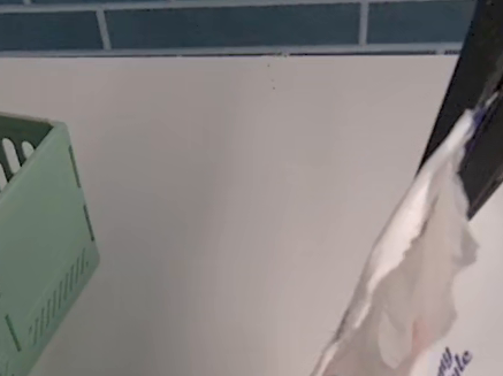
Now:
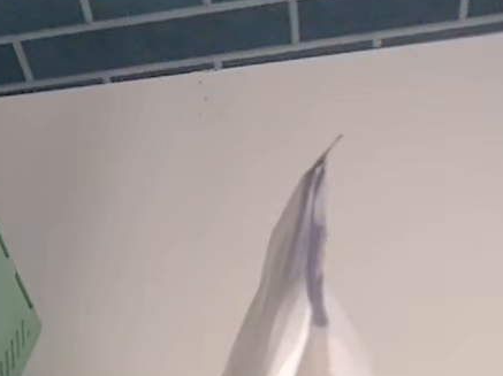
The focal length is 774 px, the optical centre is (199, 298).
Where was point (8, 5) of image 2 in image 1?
out of view
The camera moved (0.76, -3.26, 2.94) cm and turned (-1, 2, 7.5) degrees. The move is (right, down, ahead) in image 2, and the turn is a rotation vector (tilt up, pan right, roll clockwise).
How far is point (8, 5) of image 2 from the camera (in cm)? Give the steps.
In image 1: out of view, so can't triangulate
Depth by eye: about 57.4 cm
